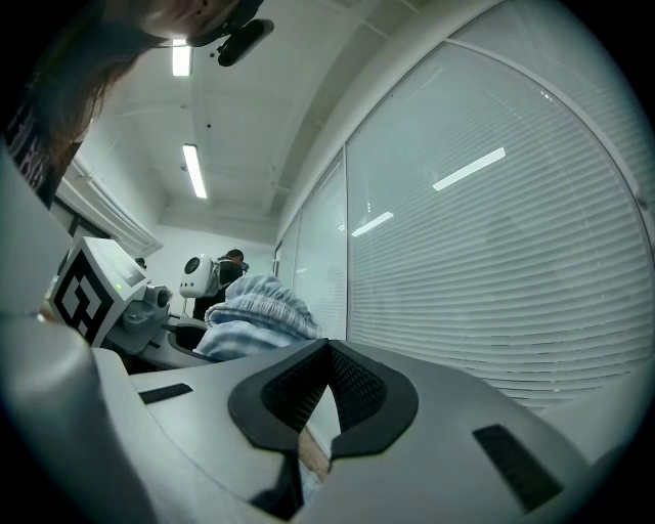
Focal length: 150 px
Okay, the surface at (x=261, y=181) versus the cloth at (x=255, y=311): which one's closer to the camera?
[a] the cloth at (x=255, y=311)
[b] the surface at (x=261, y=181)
[a] the cloth at (x=255, y=311)
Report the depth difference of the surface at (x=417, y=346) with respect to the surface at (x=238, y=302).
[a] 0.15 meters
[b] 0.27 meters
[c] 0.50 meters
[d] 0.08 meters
[b] 0.27 meters
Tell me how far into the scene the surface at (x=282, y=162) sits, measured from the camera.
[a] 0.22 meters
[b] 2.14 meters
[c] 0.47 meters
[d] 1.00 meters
[b] 2.14 meters
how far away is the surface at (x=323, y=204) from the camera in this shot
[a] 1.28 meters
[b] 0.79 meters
[a] 1.28 meters
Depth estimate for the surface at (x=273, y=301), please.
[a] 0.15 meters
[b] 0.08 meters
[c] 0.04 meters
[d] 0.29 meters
[a] 0.15 meters
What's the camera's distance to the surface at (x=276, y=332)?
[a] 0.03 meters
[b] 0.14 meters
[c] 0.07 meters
[b] 0.14 meters
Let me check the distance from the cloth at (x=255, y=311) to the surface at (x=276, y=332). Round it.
0.03 meters.
